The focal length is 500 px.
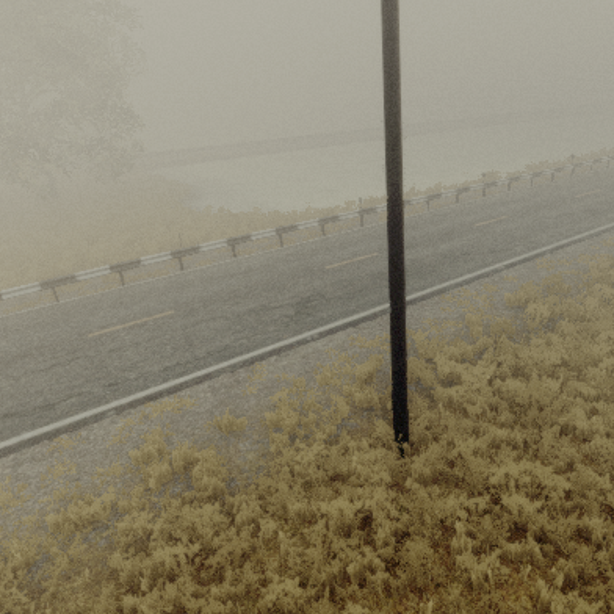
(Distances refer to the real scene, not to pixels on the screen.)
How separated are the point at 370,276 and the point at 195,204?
59.1ft

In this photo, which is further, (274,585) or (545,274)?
(545,274)

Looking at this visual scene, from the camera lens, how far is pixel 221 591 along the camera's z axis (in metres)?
7.27

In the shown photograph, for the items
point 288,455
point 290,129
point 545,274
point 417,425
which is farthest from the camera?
point 290,129

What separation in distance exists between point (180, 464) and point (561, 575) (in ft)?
20.6

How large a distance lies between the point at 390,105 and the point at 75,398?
9.29m

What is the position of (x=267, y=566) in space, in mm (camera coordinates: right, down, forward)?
(-508, 3704, 7810)

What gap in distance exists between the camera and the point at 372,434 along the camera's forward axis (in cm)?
958

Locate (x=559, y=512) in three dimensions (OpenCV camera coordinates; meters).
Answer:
(3.97, 3.19, 7.67)

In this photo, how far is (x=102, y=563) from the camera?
8288mm

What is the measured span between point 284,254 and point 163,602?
13616 mm

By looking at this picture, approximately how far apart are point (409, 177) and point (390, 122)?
3038 centimetres

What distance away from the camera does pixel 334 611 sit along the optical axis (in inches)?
268

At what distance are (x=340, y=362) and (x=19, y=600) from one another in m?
7.05

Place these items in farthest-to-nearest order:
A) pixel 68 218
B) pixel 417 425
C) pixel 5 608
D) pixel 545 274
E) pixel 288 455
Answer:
pixel 68 218, pixel 545 274, pixel 417 425, pixel 288 455, pixel 5 608

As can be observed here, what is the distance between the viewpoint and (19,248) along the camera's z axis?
23368 mm

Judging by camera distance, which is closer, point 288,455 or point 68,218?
point 288,455

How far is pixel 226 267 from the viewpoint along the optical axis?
1882 cm

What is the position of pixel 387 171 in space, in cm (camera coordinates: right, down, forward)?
(120, -201, 713)

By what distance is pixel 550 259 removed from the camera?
1689 centimetres

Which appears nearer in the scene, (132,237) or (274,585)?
(274,585)
